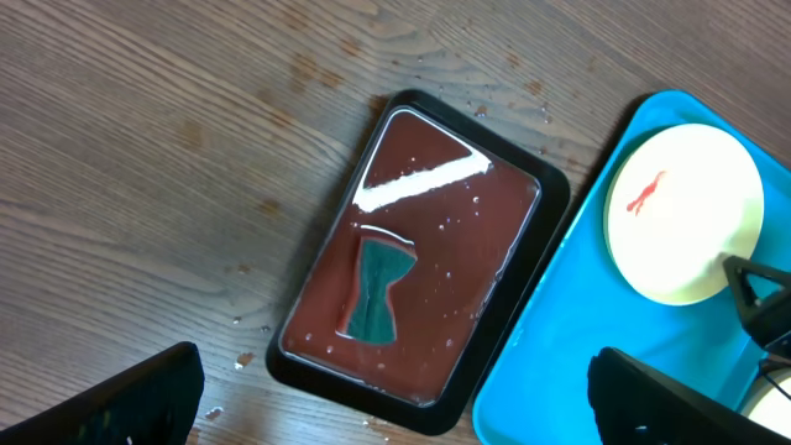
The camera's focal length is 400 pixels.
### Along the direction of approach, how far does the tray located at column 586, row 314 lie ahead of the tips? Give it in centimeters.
26.7

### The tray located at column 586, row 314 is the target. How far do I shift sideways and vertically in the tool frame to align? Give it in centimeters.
20.0 to the right, then 20.0 down

